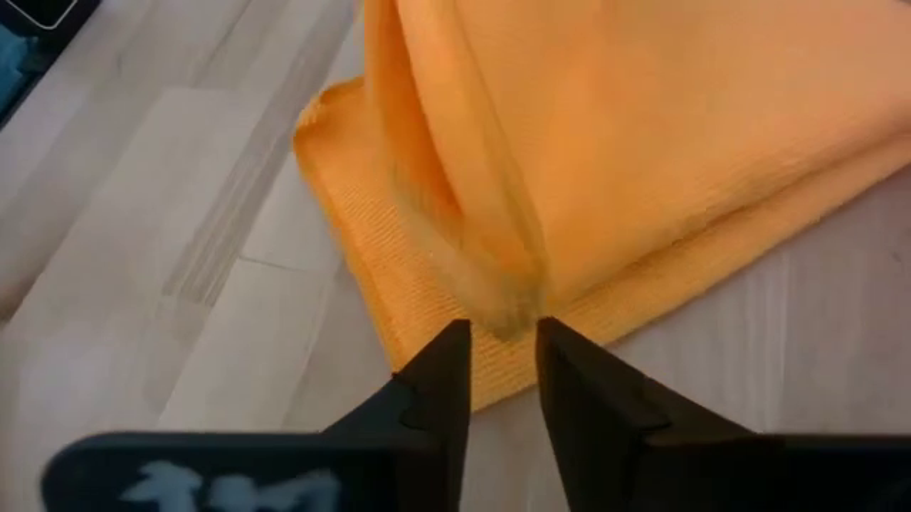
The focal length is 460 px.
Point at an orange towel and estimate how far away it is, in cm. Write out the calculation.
Location: (574, 150)
Edge pixels: (322, 204), (840, 204)
Apparent size = 840 - 322 = 518 px
Real size: about 16.7 cm
Depth = focal length * real size / apparent size = 460 * 16.7 / 518 = 14.8 cm
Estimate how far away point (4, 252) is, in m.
0.21
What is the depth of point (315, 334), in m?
0.16
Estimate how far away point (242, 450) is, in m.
0.04
